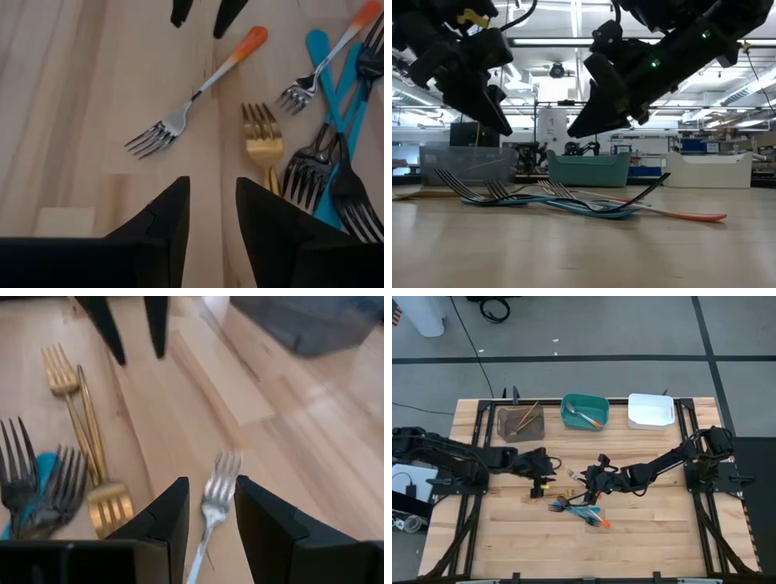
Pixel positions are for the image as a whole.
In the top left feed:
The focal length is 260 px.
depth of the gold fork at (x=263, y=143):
18.7 cm
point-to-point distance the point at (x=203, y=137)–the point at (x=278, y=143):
5.8 cm
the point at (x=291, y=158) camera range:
20.0 cm
